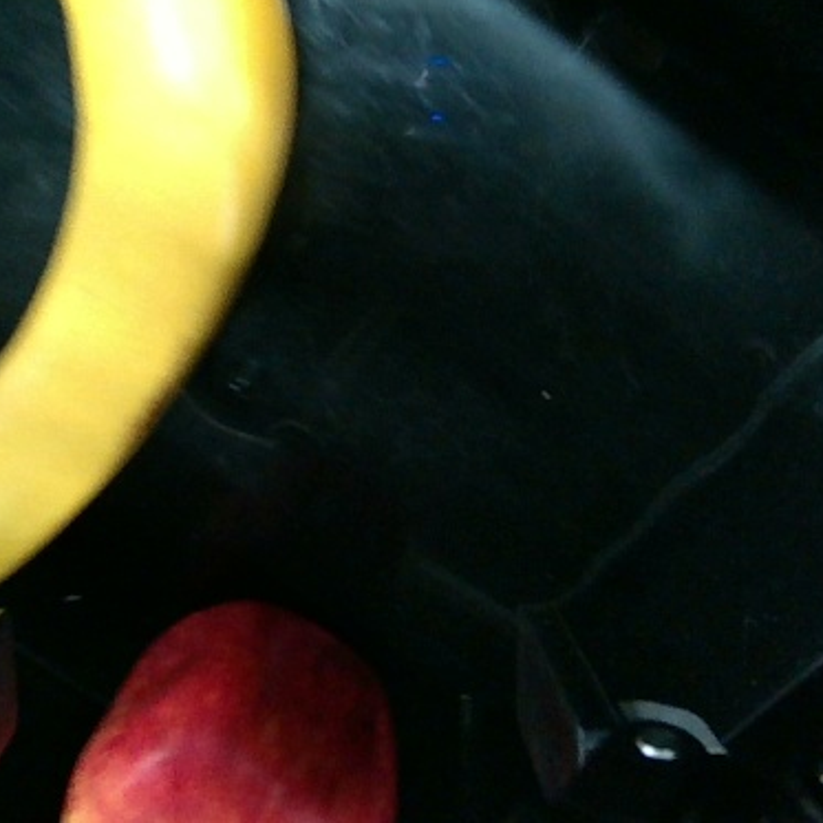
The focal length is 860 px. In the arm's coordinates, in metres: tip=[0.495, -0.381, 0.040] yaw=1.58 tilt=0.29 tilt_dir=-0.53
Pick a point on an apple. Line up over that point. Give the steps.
Apple: at (234, 720)
Where the gripper would land: (310, 495)
Error right in the picture ≈ -0.008 m
Error up in the picture ≈ -0.023 m
Picture right, in the arm's axes = (cos(yaw), sin(yaw)) = (cos(1.58), sin(1.58)) = (-0.009, 1.000)
Picture up, in the arm's axes = (-sin(yaw), cos(yaw)) = (-1.000, -0.009)
Move = error right × picture right + error up × picture up = -0.008 × (-0.009, 1.000) + (-0.023) × (-1.000, -0.009) = (0.023, -0.008) m
Goal = tip + move = (0.495, -0.381) + (0.023, -0.008) = (0.518, -0.389) m
Length of the move = √(0.023² + (-0.008)²) = 0.024 m
Lined up before the move (within 0.02 m)? 0.024 ≥ 0.02, so no
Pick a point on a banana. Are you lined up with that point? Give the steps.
Banana: at (115, 217)
Where the gripper would land: (310, 495)
Error right in the picture ≈ -0.027 m
Error up in the picture ≈ 0.077 m
Picture right, in the arm's axes = (cos(yaw), sin(yaw)) = (cos(1.58), sin(1.58)) = (-0.009, 1.000)
Picture up, in the arm's axes = (-sin(yaw), cos(yaw)) = (-1.000, -0.009)
Move = error right × picture right + error up × picture up = -0.027 × (-0.009, 1.000) + 0.077 × (-1.000, -0.009) = (-0.077, -0.028) m
Goal = tip + move = (0.495, -0.381) + (-0.077, -0.028) = (0.418, -0.409) m
Length of the move = √((-0.077)² + (-0.028)²) = 0.082 m
Lined up (within 0.02 m)? 0.082 ≥ 0.02, so no
